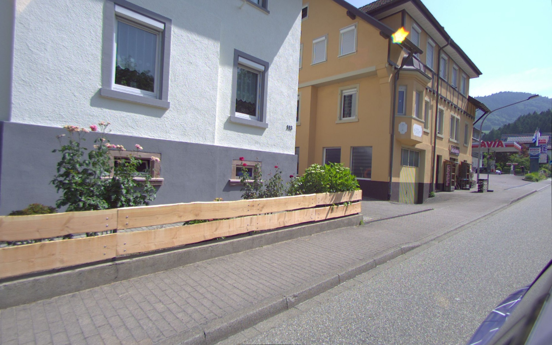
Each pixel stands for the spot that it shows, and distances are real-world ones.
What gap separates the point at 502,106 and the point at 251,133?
26.9 m

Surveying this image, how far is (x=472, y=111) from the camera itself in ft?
71.0

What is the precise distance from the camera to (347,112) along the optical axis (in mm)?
14931

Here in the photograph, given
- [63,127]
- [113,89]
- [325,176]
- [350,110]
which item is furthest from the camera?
[350,110]

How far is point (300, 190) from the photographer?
6.22 m

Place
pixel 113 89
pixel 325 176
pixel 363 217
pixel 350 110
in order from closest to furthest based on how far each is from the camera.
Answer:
pixel 113 89
pixel 325 176
pixel 363 217
pixel 350 110

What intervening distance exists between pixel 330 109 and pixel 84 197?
13177 millimetres

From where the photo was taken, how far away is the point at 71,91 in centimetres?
484

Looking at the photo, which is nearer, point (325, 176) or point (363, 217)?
point (325, 176)

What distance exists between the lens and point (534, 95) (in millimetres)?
23090

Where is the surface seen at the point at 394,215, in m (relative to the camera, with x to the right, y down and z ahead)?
(3.71, 1.35, 8.71)

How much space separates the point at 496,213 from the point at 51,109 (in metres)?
13.0

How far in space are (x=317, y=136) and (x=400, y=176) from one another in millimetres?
4686

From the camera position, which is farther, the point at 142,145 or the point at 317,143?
the point at 317,143

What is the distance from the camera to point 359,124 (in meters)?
13.9

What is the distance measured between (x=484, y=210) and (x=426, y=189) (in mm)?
5672

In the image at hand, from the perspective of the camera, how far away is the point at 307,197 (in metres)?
5.67

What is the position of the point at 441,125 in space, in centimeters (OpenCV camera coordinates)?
(1060, -264, 1787)

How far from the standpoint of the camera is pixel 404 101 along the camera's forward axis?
13.2m

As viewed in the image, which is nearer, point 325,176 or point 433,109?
point 325,176

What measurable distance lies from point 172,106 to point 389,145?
10049 mm

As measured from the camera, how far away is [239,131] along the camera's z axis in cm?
745

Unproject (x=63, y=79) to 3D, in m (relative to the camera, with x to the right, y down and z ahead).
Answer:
(-3.48, -1.44, 4.76)
